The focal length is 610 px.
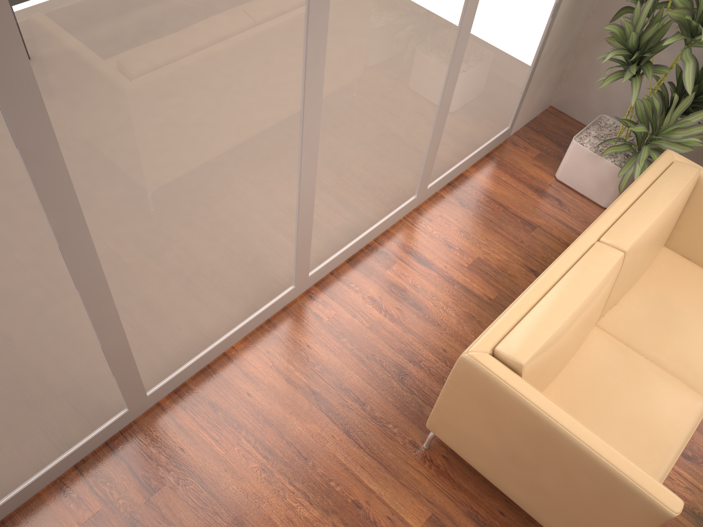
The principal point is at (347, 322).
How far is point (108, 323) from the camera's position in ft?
7.17

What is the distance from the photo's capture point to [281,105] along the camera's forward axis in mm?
2171

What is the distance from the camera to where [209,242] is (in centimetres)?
235

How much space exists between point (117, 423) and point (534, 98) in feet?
11.1

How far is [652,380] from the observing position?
2676 mm

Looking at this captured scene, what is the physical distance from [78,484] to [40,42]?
184 centimetres

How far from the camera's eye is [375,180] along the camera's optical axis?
10.2 feet

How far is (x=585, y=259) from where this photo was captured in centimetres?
250

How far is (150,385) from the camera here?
2681 mm

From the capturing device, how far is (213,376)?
116 inches

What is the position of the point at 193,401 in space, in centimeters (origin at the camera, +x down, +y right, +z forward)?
(37, -72, 285)

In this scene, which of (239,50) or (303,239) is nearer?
(239,50)

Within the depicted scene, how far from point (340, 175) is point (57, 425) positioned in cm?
160

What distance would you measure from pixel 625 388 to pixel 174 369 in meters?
2.00

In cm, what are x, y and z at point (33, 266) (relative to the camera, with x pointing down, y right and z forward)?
(-16, -92, 178)

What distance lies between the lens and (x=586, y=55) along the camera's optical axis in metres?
4.15

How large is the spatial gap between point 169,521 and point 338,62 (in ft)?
6.42

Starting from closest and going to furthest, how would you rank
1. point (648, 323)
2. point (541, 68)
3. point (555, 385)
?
1. point (555, 385)
2. point (648, 323)
3. point (541, 68)

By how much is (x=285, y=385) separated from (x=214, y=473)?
0.53m

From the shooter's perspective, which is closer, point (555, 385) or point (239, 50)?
point (239, 50)

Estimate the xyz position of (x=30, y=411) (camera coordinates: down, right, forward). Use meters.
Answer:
(0.32, -1.13, 2.17)

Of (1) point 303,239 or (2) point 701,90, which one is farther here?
(2) point 701,90

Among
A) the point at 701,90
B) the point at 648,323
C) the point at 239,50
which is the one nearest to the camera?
the point at 239,50
